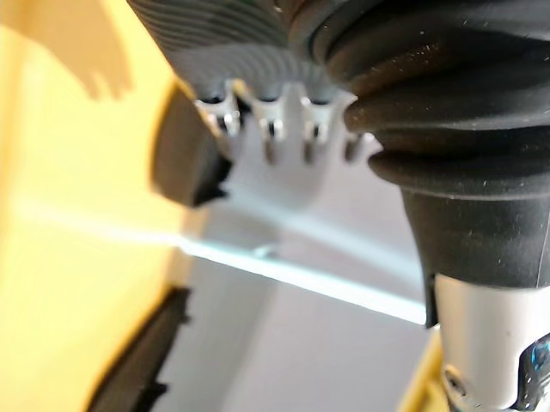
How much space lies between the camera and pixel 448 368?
0.088m

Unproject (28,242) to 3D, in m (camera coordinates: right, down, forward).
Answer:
(-0.111, 0.012, 0.113)

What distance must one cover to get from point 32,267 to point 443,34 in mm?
171

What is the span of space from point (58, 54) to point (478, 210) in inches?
6.04

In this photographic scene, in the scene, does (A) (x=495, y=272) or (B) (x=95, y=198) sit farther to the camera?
(B) (x=95, y=198)

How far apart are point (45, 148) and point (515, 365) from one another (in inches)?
7.26

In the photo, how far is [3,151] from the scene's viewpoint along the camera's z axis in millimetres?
93

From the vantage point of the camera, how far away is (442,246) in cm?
7.6

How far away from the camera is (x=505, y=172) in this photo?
0.051 meters

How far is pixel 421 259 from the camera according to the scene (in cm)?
8.6

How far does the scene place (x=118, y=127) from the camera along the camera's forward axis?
0.147m

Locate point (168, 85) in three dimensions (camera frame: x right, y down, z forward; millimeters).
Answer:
(-79, -89, 179)

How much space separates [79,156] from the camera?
0.417ft

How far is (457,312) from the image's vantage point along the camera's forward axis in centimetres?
8.0

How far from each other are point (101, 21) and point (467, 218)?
16.1cm

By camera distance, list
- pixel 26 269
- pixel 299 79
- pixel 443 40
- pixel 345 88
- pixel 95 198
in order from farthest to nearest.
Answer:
pixel 95 198 > pixel 26 269 > pixel 299 79 > pixel 345 88 > pixel 443 40

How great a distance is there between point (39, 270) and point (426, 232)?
16.7cm

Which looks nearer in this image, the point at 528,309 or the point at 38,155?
the point at 528,309

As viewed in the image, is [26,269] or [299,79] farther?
[26,269]

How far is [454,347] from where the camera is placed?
8.4 centimetres

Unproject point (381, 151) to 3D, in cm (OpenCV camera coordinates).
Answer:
(2.9, -1.8, 7.4)

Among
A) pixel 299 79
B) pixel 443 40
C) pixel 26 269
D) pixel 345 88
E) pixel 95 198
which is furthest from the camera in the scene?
pixel 95 198

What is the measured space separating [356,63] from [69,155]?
0.132 metres
